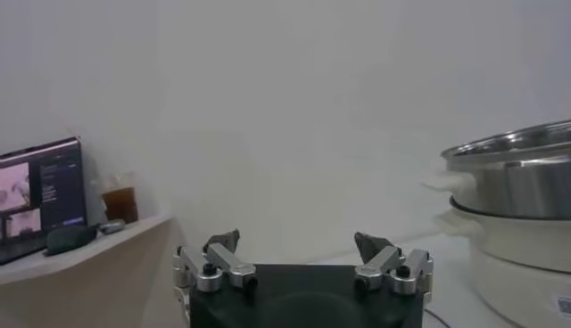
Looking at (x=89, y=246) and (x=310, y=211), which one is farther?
(x=310, y=211)

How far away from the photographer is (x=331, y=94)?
73.0cm

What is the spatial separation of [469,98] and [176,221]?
0.809m

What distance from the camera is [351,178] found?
2.428 feet

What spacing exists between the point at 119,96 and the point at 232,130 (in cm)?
32.2

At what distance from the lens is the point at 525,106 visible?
2.241ft

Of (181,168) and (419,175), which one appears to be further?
(181,168)

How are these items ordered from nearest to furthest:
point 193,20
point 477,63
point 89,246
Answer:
point 89,246
point 477,63
point 193,20

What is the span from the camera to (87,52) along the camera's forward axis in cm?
78.0

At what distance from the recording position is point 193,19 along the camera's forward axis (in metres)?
0.747

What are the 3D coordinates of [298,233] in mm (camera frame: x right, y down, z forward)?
(30, 179, 763)

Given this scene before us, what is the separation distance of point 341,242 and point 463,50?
55.3 centimetres

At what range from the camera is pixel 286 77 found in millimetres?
737

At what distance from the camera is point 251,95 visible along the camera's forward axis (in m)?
0.749

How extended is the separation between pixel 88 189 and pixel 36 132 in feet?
0.745

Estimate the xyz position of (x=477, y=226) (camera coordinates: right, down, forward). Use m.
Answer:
(0.238, 0.077, 0.362)

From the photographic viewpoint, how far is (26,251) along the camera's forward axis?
596mm

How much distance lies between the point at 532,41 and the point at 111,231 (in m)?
1.036

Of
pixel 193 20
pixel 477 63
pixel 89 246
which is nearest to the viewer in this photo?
pixel 89 246

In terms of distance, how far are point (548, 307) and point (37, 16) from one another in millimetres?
1193

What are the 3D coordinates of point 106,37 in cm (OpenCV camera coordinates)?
(-47.9, -33.8, 77.2)

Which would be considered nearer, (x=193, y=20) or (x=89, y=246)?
(x=89, y=246)

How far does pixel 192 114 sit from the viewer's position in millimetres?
768
